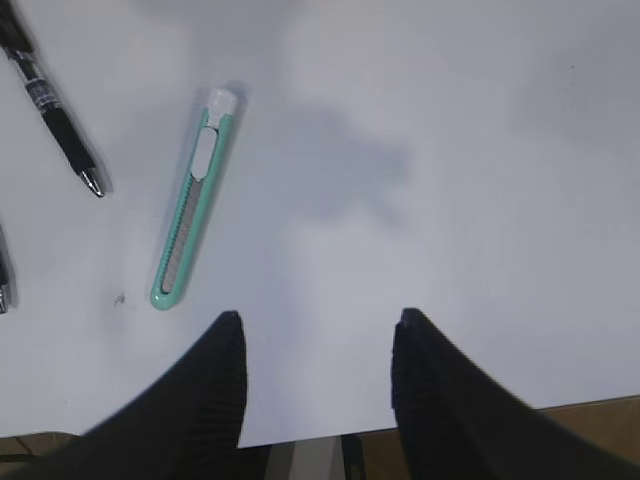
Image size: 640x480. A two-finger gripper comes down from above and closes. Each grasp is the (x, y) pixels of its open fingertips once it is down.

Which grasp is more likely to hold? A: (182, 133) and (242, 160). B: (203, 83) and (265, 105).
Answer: A

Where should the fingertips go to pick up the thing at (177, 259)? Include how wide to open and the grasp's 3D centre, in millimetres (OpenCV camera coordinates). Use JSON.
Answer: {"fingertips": [[163, 191], [227, 212]], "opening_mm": 39, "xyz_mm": [-72, -11, 279]}

